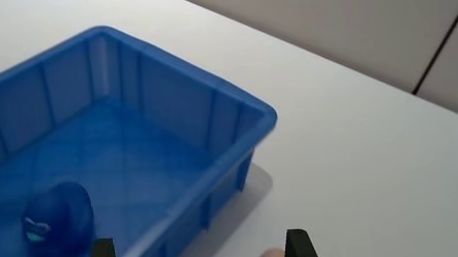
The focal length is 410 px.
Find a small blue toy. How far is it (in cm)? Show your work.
Position in the image: (58, 216)
Edges: (23, 232), (93, 214)
Size in the image = √((93 - 23)² + (232 - 214)²) = 72 px
Physical size ≈ 4.5 cm
Distance = focal length · physical size / size in the image = 410 · 4.5 / 72 = 25.6 cm
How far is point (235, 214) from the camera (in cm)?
30.6
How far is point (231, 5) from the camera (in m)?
0.52
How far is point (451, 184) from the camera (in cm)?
34.6
